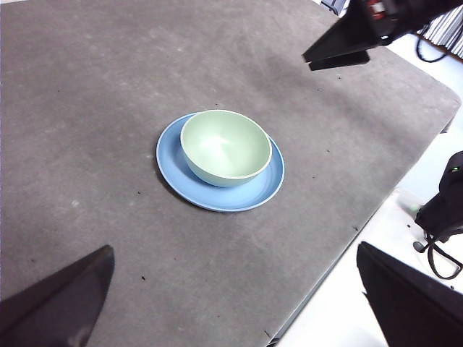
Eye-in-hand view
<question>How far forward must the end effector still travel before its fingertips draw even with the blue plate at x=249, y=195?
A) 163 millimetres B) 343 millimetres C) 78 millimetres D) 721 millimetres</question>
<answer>B) 343 millimetres</answer>
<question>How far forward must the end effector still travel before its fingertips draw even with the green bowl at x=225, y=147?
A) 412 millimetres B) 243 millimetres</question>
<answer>A) 412 millimetres</answer>
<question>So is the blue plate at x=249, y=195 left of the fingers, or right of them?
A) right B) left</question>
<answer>A) right</answer>
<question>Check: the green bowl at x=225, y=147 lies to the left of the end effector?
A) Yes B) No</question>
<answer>A) Yes</answer>
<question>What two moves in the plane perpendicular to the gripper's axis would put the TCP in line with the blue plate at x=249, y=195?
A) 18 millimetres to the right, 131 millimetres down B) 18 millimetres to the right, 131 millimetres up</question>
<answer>A) 18 millimetres to the right, 131 millimetres down</answer>
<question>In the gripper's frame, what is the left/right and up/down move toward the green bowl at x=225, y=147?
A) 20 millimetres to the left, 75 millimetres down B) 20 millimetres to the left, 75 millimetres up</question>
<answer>A) 20 millimetres to the left, 75 millimetres down</answer>
